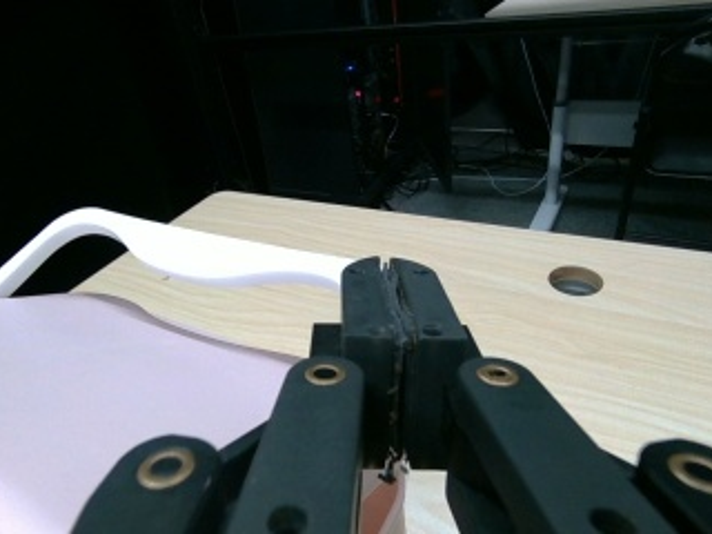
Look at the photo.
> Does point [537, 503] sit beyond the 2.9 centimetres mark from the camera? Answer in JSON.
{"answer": true}
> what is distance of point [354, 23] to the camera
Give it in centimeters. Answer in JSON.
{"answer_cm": 161.4}
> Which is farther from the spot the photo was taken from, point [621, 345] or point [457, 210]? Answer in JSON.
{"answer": "point [457, 210]"}
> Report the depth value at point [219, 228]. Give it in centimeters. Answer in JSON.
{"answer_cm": 67.2}
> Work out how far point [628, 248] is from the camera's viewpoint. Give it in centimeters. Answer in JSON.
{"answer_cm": 51.6}
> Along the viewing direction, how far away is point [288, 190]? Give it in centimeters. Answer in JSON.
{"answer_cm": 175.6}
